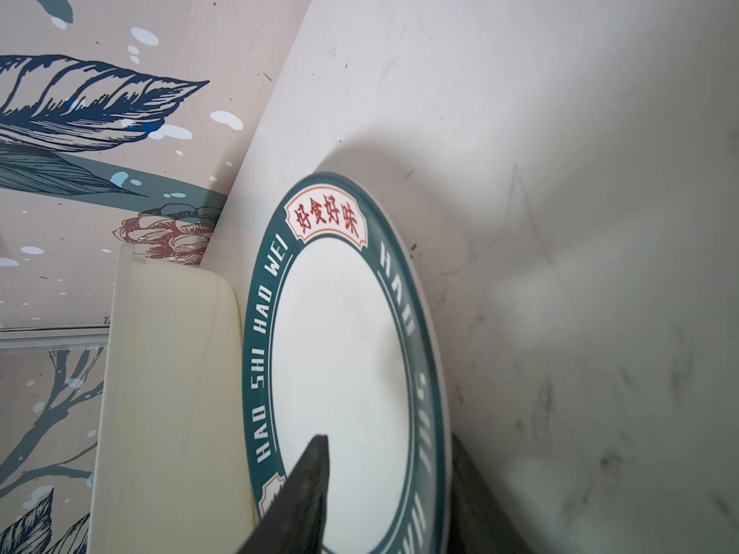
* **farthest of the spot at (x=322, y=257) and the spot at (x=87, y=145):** spot at (x=87, y=145)
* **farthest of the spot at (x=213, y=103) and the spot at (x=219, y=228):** spot at (x=219, y=228)
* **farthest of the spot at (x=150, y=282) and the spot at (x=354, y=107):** spot at (x=150, y=282)
